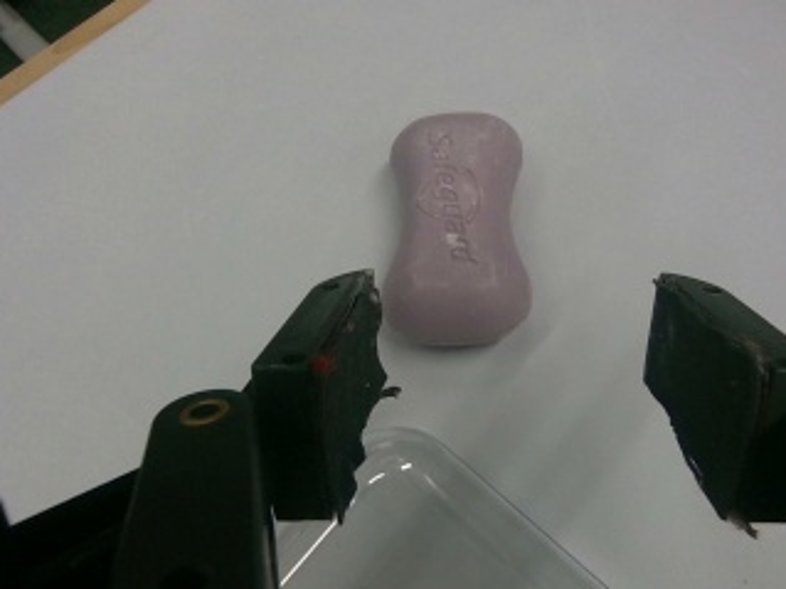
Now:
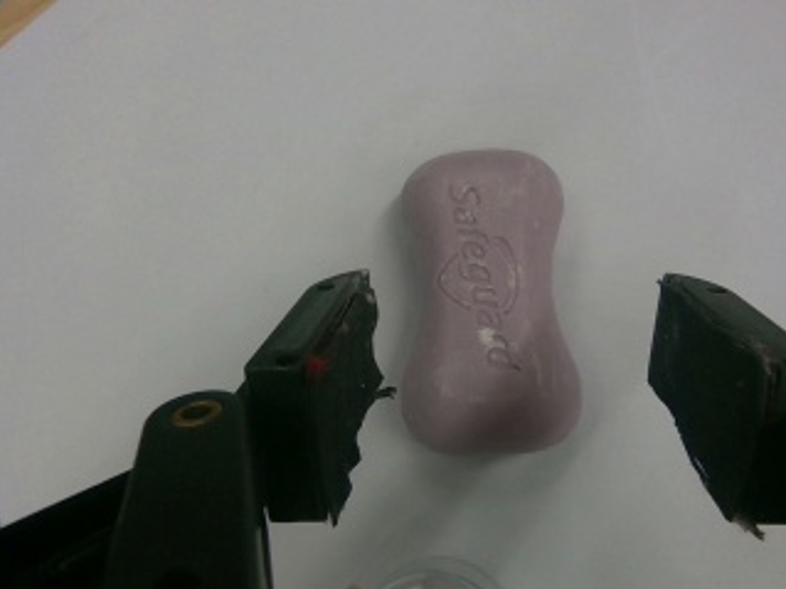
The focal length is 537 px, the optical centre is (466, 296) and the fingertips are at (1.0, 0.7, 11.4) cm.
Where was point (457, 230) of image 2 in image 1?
[432, 164]
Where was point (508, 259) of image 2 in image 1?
[472, 185]
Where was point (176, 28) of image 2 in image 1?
[215, 37]
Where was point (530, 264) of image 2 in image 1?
[491, 190]
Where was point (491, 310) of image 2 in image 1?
[456, 220]
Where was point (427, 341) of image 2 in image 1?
[404, 246]
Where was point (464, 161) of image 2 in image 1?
[441, 118]
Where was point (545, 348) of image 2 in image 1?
[500, 250]
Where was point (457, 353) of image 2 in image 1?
[427, 251]
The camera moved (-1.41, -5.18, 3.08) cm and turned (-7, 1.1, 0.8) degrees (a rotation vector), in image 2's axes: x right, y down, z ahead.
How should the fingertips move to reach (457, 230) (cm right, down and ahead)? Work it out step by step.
Same point in image 1: (432, 164)
Lens distortion: small
Without the rotation = (432, 164) rotated by (7, -1.1, -0.8) degrees = (418, 92)
Disparity in y = 92 - 230 = -138 px
Pixels from centre = 92 - 296 = -204 px
Depth = (focal length * move down - pixels from centre * move ahead) / disparity = (537 * (-5.18) - (-204) * 3.08) / (-138) = (-2781.66 - (-628.32)) / (-138) = -2153.34 / (-138) = 15.6 cm
Right of the camera = (x - centre x) * depth / focal length = (457 - 466) * 15.6 / 537 = -0.3 cm
Down from the camera = (y - centre y) * depth / focal length = (230 - 296) * 15.6 / 537 = -1.9 cm
Offset = (right, down, depth) - fingertips = (-0.3, -1.9, 15.6) - (1.0, 0.7, 11.4) = (-1.3, -2.6, 4.2) cm
Between the fingers? no
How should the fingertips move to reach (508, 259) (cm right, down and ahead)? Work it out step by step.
Same point in image 1: (472, 185)
Lens distortion: small
Without the rotation = (472, 185) rotated by (7, -1.1, -0.8) degrees = (460, 114)
Disparity in y = 114 - 259 = -145 px
Pixels from centre = 114 - 296 = -182 px
Depth = (focal length * move down - pixels from centre * move ahead) / disparity = (537 * (-5.18) - (-182) * 3.08) / (-145) = (-2781.66 - (-560.56)) / (-145) = -2221.1 / (-145) = 15.3 cm
Right of the camera = (x - centre x) * depth / focal length = (508 - 466) * 15.3 / 537 = 1.2 cm
Down from the camera = (y - centre y) * depth / focal length = (259 - 296) * 15.3 / 537 = -1.1 cm
Offset = (right, down, depth) - fingertips = (1.2, -1.1, 15.3) - (1.0, 0.7, 11.4) = (0.2, -1.8, 3.9) cm
Between the fingers? no
